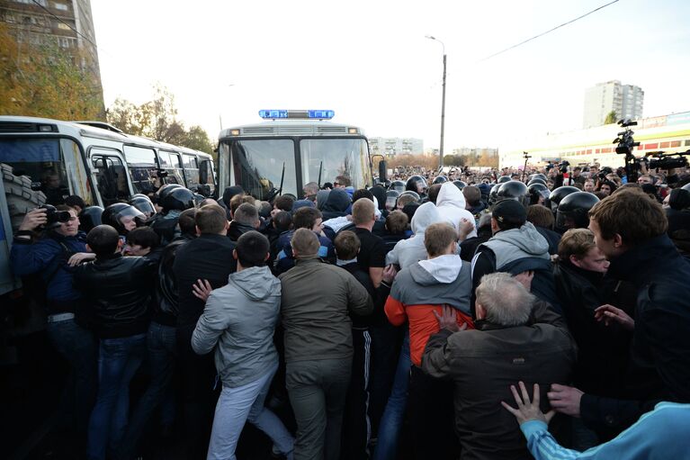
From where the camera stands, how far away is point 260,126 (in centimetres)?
723

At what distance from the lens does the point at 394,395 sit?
10.4 ft

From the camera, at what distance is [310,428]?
280 centimetres

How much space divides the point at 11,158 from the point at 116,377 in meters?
4.90

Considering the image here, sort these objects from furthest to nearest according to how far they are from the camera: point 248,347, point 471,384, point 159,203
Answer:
point 159,203
point 248,347
point 471,384

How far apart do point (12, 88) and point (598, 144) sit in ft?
198

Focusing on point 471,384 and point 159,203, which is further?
point 159,203

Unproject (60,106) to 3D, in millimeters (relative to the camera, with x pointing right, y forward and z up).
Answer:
(-12612, 16297, 5468)

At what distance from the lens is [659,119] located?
133 ft

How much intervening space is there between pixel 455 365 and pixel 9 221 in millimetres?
4989

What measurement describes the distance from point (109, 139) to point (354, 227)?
7600mm

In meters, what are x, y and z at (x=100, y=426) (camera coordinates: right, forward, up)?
(-2.13, 3.20, -1.71)

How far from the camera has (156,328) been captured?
3293mm

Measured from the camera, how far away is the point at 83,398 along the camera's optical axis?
11.2 ft

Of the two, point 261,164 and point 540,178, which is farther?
point 540,178

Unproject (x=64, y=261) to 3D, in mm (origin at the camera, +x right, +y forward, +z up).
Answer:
(-2637, 3451, -296)

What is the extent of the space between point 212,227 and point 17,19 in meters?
22.9

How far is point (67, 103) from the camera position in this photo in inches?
677

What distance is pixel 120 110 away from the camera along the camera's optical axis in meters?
33.3

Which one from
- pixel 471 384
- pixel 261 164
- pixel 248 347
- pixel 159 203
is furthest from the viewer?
pixel 261 164

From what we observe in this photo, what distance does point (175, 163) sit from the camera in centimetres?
1603

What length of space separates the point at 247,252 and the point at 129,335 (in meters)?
1.50
